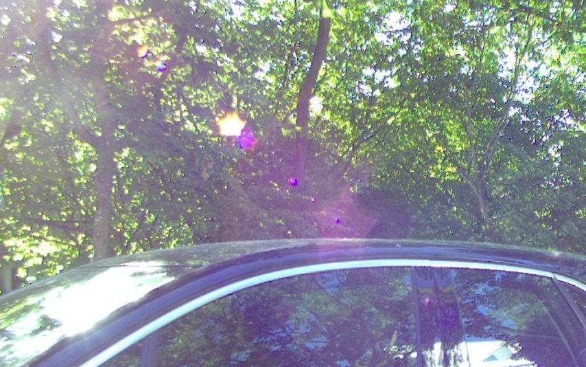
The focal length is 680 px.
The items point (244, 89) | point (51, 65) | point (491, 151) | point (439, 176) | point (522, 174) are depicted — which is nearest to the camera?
point (51, 65)

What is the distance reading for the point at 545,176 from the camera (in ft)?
25.3

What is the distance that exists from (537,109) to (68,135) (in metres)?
6.45

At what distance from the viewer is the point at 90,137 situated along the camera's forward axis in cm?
617

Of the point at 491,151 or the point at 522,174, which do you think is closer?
the point at 522,174

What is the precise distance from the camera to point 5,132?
1026 cm

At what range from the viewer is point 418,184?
1210 centimetres

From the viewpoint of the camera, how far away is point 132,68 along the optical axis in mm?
4899

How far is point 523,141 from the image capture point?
10059mm

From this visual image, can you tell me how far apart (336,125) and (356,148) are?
0.87 meters

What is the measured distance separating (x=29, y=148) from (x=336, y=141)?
14.2 ft

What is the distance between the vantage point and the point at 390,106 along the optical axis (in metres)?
9.93

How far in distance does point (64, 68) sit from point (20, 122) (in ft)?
17.2

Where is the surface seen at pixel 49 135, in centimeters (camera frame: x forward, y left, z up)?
(958, 315, 59)

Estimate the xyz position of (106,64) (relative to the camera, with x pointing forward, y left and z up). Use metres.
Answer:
(4.94, 1.24, 0.76)

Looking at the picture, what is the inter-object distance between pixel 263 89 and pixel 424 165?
6.19 meters

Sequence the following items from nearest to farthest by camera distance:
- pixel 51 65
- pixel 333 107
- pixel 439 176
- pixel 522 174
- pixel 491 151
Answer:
pixel 51 65
pixel 522 174
pixel 491 151
pixel 333 107
pixel 439 176

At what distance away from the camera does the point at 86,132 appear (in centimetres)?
612

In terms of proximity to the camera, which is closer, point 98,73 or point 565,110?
point 98,73

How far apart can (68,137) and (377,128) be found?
4.57 meters

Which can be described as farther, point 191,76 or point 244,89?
point 244,89

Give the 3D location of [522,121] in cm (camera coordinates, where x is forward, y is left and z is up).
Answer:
(1058, -365, 96)

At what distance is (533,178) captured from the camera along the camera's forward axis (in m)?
7.72
